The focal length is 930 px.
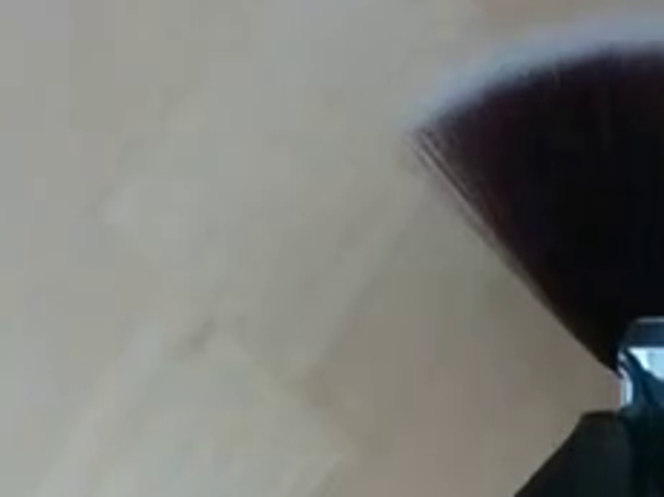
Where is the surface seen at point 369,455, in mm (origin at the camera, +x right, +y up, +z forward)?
(5, -27, 124)

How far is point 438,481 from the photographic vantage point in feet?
0.399

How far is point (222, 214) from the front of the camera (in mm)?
124

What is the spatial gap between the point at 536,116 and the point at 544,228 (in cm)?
1.3

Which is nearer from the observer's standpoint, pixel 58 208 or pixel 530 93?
pixel 530 93

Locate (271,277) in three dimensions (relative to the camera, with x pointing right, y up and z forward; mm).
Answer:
(-7, -4, 124)

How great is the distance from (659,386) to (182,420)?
6.4 cm

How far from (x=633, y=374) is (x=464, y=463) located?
0.029 metres

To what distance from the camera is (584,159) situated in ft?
0.350

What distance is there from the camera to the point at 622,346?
103 millimetres

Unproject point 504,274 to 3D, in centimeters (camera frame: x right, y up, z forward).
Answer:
(2.2, -0.3, 11.5)

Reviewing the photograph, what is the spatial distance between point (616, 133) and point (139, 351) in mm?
69

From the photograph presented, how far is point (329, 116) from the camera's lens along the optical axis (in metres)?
0.118

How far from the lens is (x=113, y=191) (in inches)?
5.05

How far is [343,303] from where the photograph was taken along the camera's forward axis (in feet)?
0.399

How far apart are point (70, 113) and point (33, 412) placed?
1.61 inches

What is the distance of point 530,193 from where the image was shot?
109 millimetres

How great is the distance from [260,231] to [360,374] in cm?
2.2

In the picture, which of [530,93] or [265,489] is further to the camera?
[265,489]

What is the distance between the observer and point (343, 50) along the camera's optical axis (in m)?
0.117
